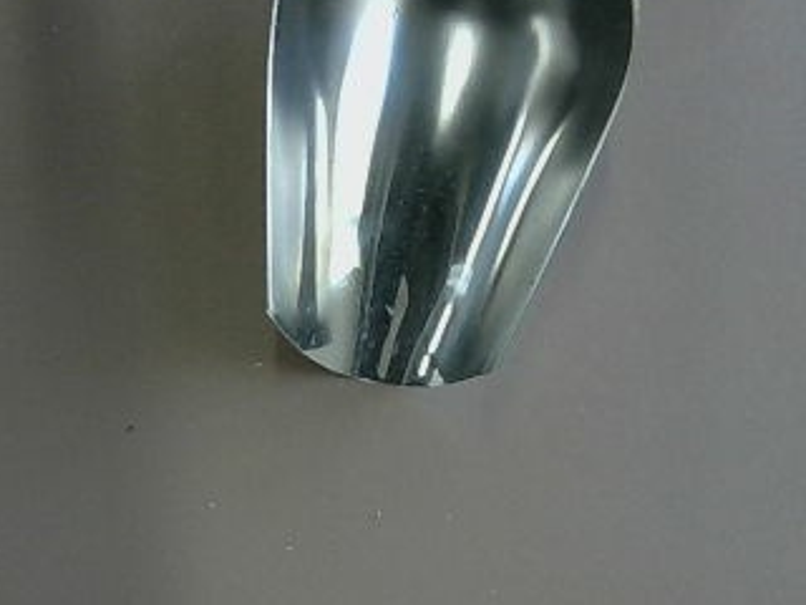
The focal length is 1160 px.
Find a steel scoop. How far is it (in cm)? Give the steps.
Position in the image: (447, 109)
Endpoints: (266, 88), (619, 99)
Size in the image = √((619 - 266)² + (99 - 88)²) = 353 px
Physical size ≈ 9.5 cm
Depth = focal length × physical size / size in the image = 1160 × 9.5 / 353 = 31.2 cm
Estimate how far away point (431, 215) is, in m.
0.327
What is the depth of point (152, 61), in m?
0.345
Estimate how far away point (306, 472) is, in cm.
35.1
